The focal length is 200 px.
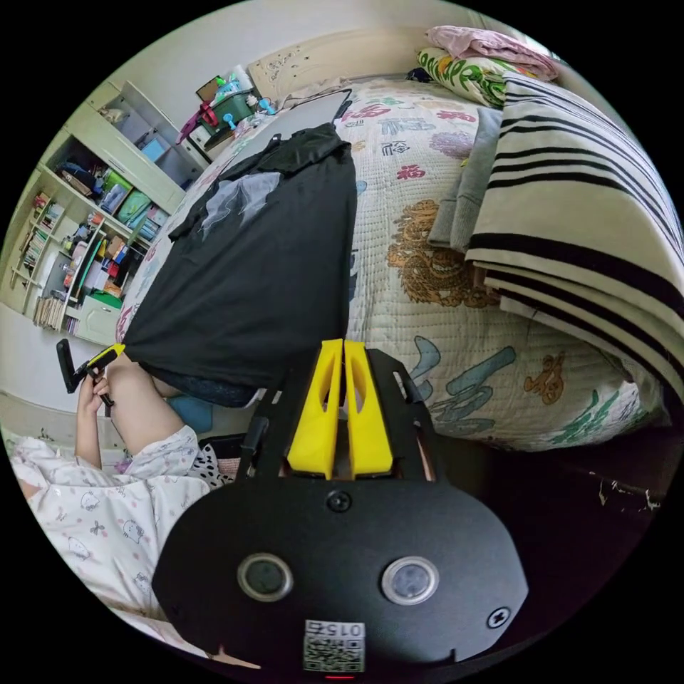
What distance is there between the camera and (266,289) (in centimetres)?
28.9

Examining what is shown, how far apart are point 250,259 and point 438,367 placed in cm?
33.5

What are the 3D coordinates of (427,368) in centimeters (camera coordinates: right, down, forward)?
(9.2, 2.1, 21.0)

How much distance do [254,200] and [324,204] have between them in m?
0.198

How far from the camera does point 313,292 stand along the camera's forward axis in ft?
0.896

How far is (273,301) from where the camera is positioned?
28.4 cm

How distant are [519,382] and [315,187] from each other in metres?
0.460

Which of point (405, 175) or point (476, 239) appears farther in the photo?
point (405, 175)

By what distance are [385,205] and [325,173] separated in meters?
0.176

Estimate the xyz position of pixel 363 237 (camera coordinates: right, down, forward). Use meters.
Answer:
(0.028, -0.167, 0.274)

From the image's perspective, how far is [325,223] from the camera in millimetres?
293

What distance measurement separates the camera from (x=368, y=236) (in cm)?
27.2

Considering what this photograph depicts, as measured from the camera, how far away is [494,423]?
0.670 feet

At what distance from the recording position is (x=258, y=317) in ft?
0.933

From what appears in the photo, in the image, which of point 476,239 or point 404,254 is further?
point 404,254

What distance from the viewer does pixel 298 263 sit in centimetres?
28.6

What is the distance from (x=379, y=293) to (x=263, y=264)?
19.8cm

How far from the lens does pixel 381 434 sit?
0.068m

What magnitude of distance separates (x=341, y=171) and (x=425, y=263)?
29.5 cm

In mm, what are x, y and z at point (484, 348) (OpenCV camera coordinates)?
(156, -1, 192)

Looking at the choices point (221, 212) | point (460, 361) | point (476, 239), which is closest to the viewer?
point (476, 239)

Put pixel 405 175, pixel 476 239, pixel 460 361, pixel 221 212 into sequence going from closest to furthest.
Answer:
pixel 476 239, pixel 460 361, pixel 405 175, pixel 221 212

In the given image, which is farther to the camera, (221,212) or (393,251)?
(221,212)
